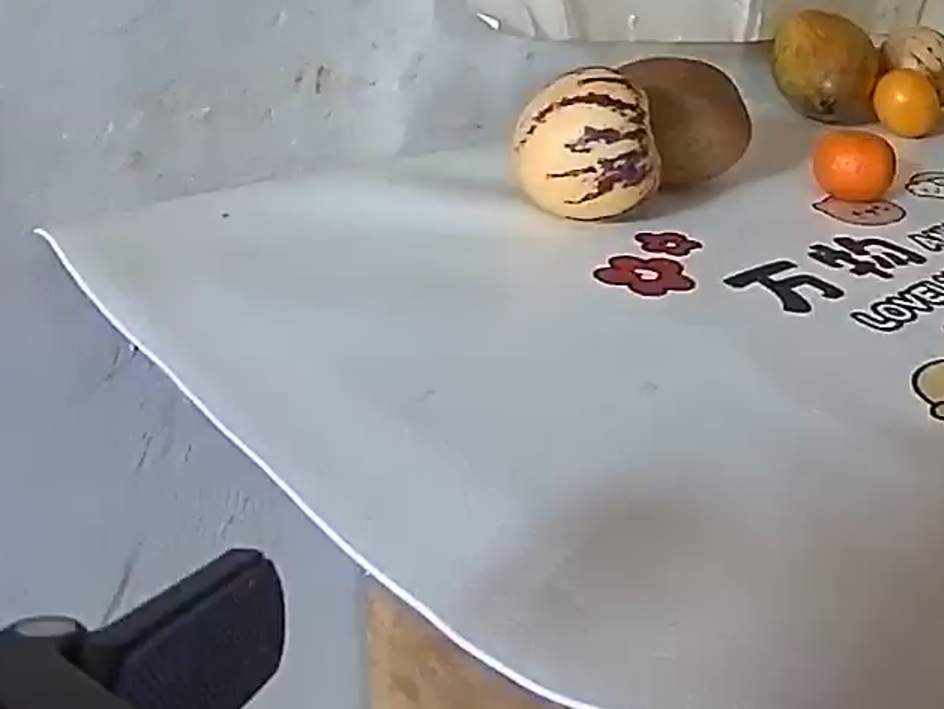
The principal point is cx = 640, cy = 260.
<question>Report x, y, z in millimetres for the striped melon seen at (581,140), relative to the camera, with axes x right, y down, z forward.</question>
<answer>[-18, -48, 364]</answer>
